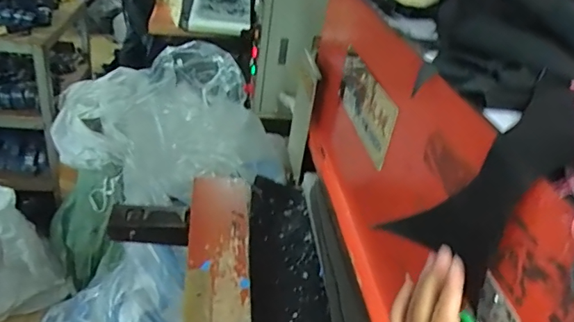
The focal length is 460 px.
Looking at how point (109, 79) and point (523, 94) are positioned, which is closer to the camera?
point (523, 94)

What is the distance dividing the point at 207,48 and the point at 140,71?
0.251 meters

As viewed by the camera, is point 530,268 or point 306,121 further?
point 306,121

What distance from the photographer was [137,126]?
4.549 feet

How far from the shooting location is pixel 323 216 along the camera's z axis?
889 millimetres

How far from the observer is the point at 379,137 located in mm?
695

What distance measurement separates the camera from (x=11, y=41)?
1133mm

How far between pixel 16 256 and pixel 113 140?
0.478 m

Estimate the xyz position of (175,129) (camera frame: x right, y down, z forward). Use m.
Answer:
(-0.271, -0.077, 1.116)

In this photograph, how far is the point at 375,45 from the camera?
126.5 cm

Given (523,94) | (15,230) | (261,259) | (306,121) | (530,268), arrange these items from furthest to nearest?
(15,230) → (306,121) → (261,259) → (523,94) → (530,268)

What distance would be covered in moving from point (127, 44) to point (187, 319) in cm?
176.0

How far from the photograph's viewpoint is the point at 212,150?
106.0 centimetres

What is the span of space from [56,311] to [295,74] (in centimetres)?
103.0

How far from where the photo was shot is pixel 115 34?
105.66 inches

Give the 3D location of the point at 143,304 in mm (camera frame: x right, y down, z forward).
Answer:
(-338, 340, 1082)

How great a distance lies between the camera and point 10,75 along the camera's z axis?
140.0 cm

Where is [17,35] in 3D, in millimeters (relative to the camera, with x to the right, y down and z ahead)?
(-666, -310, 1134)

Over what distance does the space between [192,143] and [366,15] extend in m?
0.557

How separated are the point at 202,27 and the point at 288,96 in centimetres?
42.4

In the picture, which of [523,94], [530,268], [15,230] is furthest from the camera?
[15,230]

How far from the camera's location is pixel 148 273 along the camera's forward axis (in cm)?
105.8

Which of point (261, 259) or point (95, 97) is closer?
point (261, 259)
